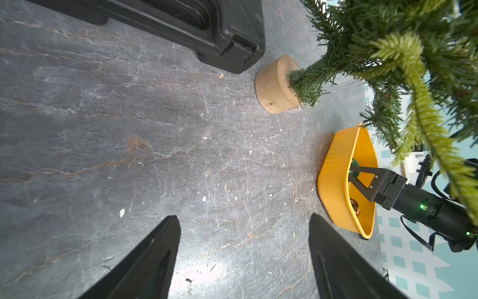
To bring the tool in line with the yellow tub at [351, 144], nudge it right.
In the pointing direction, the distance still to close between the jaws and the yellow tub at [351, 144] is 283 mm.
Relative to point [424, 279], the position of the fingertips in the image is higher.
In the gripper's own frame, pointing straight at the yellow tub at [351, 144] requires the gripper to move down.
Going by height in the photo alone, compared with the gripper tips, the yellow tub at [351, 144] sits higher.
